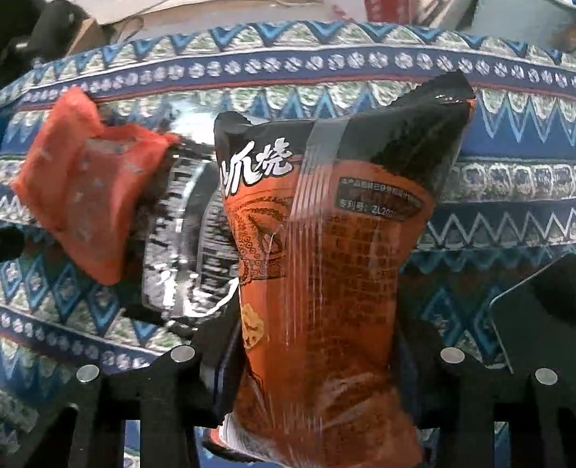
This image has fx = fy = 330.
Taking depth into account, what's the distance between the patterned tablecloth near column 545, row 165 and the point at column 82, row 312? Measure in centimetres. about 33.8 centimeters
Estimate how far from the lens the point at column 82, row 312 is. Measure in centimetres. about 19.9 centimeters
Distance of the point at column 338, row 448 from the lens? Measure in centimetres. about 7.9 centimeters
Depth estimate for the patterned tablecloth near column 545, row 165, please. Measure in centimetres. about 16.7 centimeters
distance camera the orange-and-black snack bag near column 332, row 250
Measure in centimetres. about 8.4 centimeters
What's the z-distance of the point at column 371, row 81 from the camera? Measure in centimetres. about 18.8 centimeters
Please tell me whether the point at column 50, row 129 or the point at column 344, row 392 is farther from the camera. the point at column 50, row 129
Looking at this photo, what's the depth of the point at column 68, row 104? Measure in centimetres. about 20.8 centimeters
